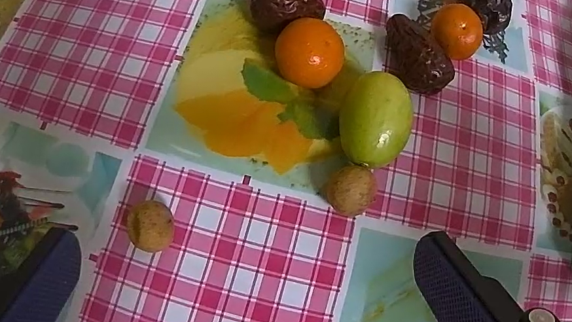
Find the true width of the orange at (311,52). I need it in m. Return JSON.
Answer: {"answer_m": 0.037}
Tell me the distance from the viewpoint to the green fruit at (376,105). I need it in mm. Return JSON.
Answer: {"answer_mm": 189}
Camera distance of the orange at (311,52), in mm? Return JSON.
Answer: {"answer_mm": 205}
